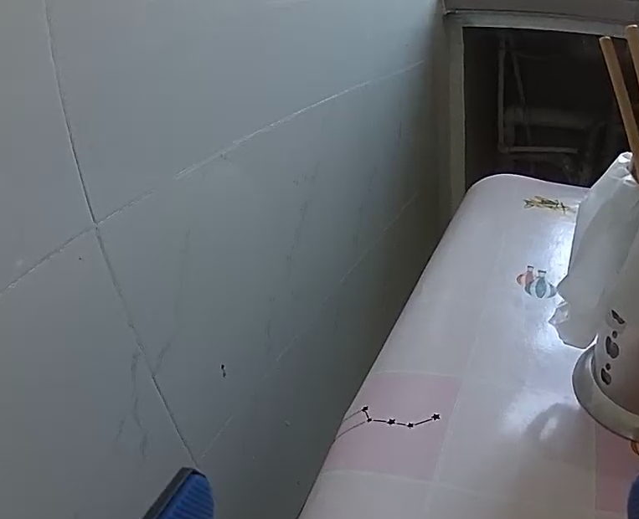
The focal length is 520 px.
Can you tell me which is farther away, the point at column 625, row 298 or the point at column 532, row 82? point at column 532, row 82
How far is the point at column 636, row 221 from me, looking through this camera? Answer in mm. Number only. 235
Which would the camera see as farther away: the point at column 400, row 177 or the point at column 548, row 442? point at column 400, row 177
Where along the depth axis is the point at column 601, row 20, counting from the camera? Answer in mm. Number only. 1017
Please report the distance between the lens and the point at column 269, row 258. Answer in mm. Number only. 672
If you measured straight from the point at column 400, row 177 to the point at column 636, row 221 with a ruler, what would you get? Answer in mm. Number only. 852
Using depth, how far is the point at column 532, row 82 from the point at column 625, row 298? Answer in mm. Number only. 1617
